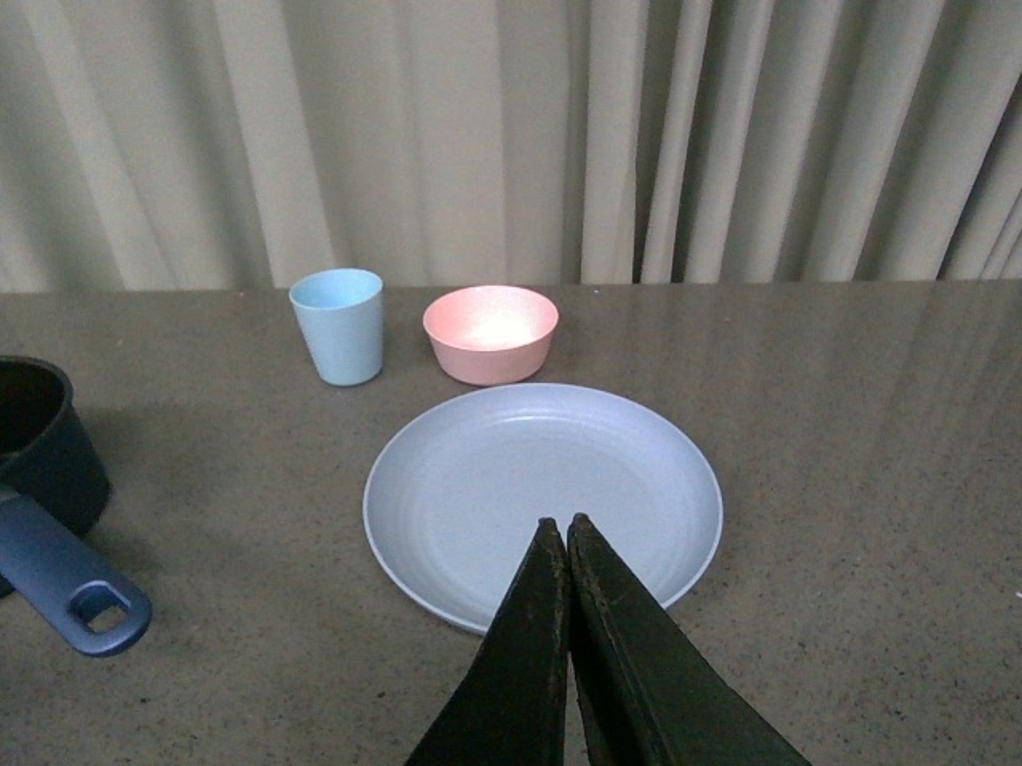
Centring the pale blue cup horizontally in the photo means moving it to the right.
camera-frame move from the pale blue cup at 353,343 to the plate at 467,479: 0.10 meters right, 0.10 meters down and 0.09 meters back
